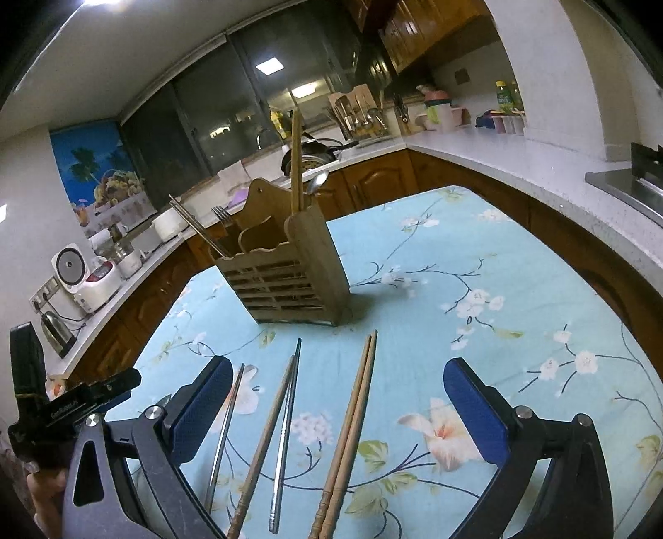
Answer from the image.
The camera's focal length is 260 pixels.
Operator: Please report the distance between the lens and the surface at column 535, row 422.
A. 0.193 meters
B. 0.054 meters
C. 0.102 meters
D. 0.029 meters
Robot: B. 0.054 meters
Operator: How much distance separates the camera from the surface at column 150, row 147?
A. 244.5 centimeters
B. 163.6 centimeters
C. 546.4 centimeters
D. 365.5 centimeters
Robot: B. 163.6 centimeters
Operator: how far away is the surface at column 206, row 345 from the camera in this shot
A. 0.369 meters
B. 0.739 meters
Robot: A. 0.369 meters
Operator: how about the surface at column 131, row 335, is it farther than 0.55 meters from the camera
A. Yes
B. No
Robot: A. Yes
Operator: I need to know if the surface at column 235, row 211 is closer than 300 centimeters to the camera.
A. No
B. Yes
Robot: B. Yes
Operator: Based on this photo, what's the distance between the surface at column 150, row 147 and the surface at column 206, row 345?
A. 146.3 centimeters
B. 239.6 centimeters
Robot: B. 239.6 centimeters
